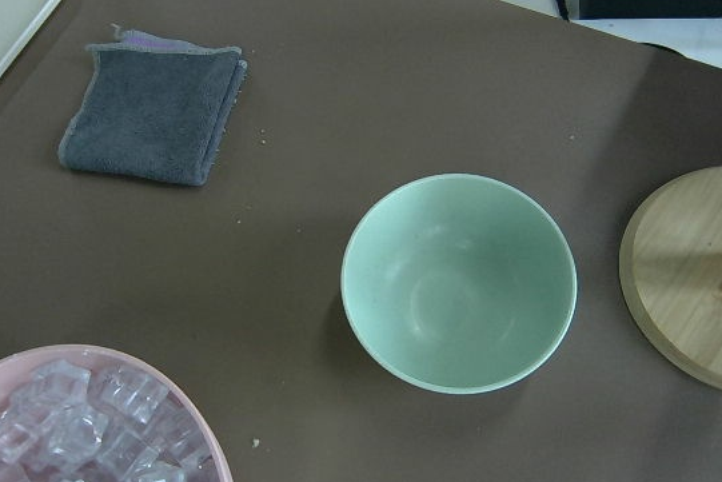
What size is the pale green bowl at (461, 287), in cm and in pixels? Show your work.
Physical size: about 13.3 cm
Edge pixels: (342, 283), (575, 283)
Size in the image = 575 - 342 = 233 px
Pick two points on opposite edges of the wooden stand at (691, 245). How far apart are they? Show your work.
Physical size: about 13.3 cm
Edge pixels: (691, 172), (691, 374)
Size in the image = 374 - 172 = 202 px
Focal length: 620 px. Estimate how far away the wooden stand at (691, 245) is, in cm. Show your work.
Distance = focal length * physical size / size in the image = 620 * 13.3 / 202 = 40.8 cm
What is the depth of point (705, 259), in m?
0.387
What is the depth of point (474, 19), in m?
0.491
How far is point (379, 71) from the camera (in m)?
0.486
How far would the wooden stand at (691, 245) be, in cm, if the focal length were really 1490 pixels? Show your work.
Distance = focal length * physical size / size in the image = 1490 * 13.3 / 202 = 98.1 cm
